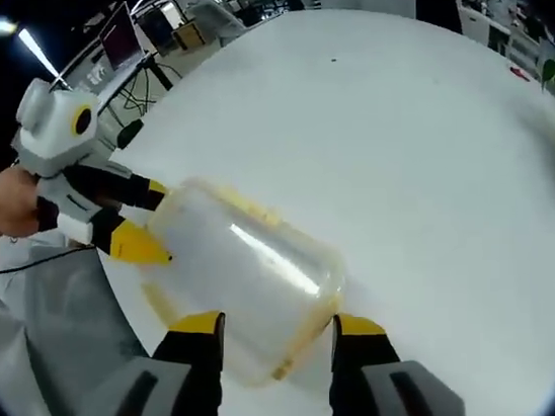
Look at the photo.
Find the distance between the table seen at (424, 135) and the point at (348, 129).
about 108 millimetres
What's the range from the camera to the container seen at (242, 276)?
about 184 millimetres
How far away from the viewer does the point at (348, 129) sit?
about 260 millimetres
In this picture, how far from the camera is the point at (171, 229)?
about 268 millimetres
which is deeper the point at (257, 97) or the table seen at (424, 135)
the point at (257, 97)
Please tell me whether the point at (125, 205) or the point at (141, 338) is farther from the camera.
the point at (125, 205)
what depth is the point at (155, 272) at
about 245 millimetres
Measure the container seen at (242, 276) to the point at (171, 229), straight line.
about 145 millimetres
